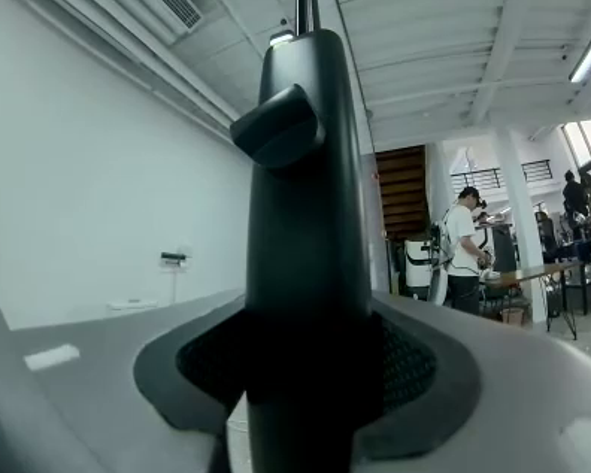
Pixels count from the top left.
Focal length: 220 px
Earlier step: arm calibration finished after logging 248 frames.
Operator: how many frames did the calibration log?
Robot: 248 frames
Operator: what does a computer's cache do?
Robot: It keeps frequently used data close at hand so it can be accessed faster.
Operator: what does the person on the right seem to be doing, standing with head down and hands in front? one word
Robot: Operating
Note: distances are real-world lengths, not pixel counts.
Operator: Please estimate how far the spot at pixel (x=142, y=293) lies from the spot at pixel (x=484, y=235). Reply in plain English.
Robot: Straight-line distance, the spot at pixel (x=142, y=293) to the spot at pixel (x=484, y=235): 3.68 m.
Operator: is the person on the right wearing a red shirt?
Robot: No, it's white
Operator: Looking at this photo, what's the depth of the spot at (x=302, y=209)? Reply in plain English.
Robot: The spot at (x=302, y=209) has a depth from the camera of 0.09 m.
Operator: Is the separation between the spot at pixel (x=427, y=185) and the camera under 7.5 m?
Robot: yes
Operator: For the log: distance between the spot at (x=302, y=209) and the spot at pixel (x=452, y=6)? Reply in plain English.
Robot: The spot at (x=302, y=209) and the spot at pixel (x=452, y=6) sit about 2.15 m from each other.
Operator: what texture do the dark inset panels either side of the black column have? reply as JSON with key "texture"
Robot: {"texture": "mesh-like"}
